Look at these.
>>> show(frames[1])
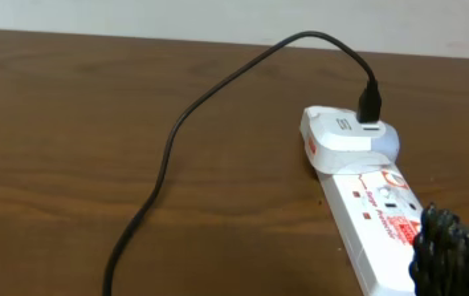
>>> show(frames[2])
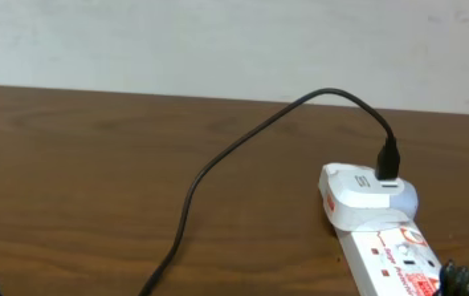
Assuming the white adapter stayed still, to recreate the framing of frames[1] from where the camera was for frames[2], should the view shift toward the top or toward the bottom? toward the bottom
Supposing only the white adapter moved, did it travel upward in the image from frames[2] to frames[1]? yes
